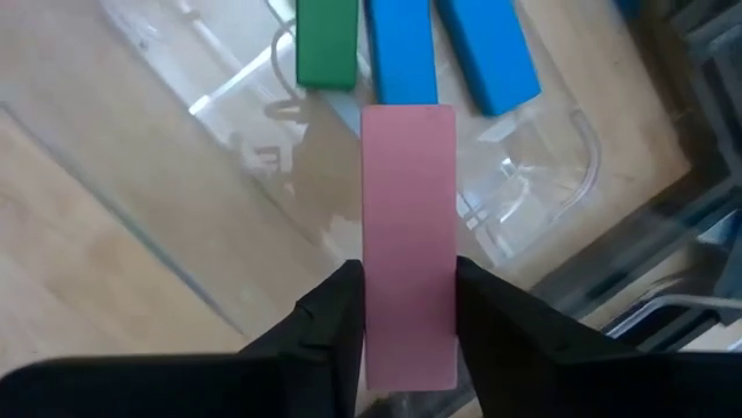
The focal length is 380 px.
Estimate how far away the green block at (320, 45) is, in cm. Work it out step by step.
Real size ~ 2.4 cm
Endpoints: (296, 45), (356, 45)
Apparent size = 356 - 296 = 60 px
Depth = focal length * real size / apparent size = 380 * 2.4 / 60 = 15.2 cm
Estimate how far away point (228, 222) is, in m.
0.18
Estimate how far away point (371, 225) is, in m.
0.10
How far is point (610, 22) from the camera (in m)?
0.18
